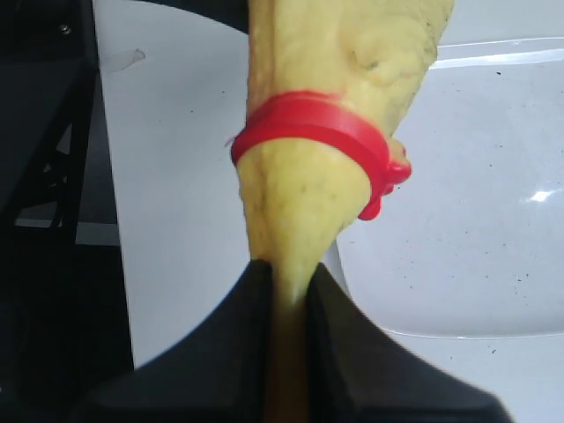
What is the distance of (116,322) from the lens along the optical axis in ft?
1.111

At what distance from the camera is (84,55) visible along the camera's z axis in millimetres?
306

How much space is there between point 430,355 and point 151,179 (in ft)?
0.768

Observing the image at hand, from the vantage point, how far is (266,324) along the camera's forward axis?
93 mm

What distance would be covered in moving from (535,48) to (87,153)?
0.383 meters

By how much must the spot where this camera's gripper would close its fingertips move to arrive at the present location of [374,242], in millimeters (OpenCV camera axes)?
(68, 3, 202)

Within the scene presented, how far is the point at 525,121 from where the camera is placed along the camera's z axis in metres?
0.350

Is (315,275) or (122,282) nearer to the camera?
(315,275)

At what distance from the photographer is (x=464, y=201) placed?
331 millimetres

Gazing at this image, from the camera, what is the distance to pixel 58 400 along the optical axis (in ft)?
1.016

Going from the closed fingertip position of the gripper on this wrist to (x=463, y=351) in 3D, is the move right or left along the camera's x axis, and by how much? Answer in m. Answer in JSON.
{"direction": "right", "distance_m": 0.123}

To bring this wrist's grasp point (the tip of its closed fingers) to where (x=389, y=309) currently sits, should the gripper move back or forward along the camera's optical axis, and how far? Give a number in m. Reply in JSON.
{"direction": "forward", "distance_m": 0.188}

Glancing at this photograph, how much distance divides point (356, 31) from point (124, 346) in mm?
301

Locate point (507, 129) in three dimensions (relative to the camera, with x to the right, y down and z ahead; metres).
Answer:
(0.180, -0.051, 0.348)

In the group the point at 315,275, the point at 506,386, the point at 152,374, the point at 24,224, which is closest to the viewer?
the point at 152,374

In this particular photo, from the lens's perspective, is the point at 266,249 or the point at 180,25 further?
the point at 180,25

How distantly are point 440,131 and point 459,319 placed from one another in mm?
145

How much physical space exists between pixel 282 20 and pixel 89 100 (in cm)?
25.7

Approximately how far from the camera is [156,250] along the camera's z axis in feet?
1.022

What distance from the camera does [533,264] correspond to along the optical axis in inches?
12.34

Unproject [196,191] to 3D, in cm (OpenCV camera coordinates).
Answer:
(-6.4, -0.2, 32.7)

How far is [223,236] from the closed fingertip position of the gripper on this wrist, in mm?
202

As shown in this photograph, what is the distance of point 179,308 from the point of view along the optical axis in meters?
0.300

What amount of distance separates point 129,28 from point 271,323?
1.083 feet

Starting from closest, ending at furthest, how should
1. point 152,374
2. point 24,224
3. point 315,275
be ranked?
1. point 152,374
2. point 315,275
3. point 24,224

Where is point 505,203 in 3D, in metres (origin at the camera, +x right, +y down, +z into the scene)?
(0.169, 0.007, 0.329)

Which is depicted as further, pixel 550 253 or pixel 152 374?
pixel 550 253
